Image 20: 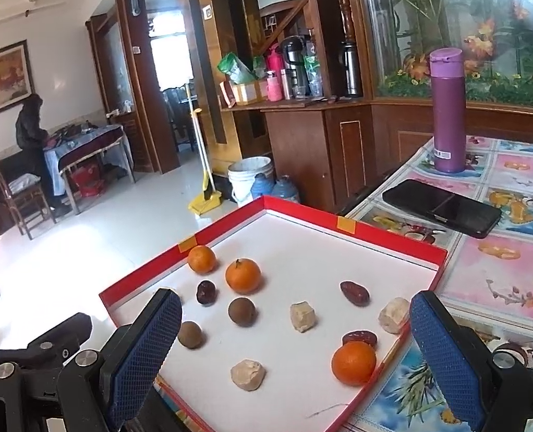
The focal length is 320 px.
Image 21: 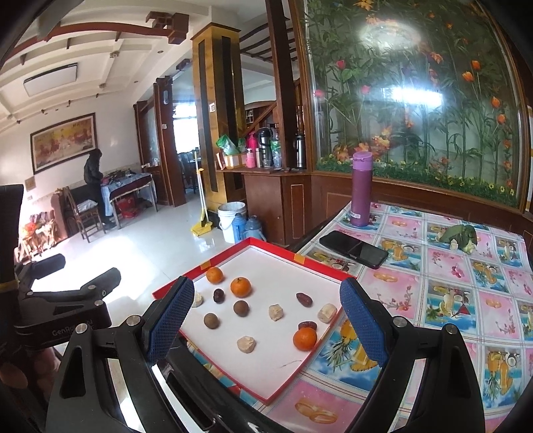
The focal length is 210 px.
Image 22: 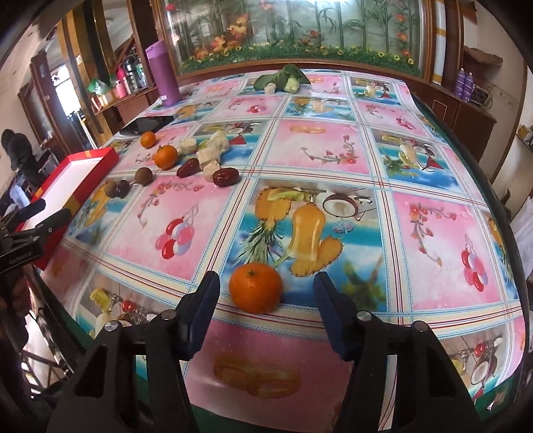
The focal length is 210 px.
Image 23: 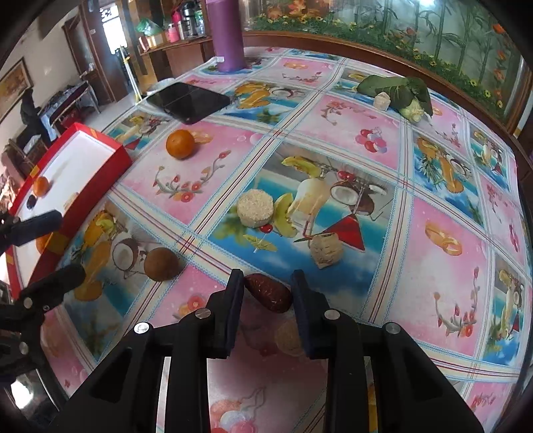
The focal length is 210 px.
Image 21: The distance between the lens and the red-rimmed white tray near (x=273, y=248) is 17.5 inches.
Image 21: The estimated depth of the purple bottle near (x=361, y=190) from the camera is 21.5 inches.
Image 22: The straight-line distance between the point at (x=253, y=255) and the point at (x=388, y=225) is 4.8 inches.
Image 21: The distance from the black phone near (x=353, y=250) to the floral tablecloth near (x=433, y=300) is 8.9 inches.
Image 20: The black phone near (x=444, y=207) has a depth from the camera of 15.2 inches.
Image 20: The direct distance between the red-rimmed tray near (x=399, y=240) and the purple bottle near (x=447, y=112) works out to 11.9 inches.
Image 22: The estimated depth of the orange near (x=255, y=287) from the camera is 4.3 inches.
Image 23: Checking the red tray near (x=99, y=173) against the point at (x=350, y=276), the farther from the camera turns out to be the red tray near (x=99, y=173).
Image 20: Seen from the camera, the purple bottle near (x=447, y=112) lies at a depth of 18.3 inches.
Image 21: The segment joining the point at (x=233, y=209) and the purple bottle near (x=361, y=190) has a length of 65.6 inches.
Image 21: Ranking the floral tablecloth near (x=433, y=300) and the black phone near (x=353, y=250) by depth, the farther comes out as the black phone.
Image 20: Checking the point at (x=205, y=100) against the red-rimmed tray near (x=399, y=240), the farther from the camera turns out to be the point at (x=205, y=100).
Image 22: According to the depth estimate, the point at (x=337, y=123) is 11.1 inches from the camera.
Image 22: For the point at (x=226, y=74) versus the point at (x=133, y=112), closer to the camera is the point at (x=226, y=74).
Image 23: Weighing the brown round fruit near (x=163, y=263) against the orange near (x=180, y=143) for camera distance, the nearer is the brown round fruit.
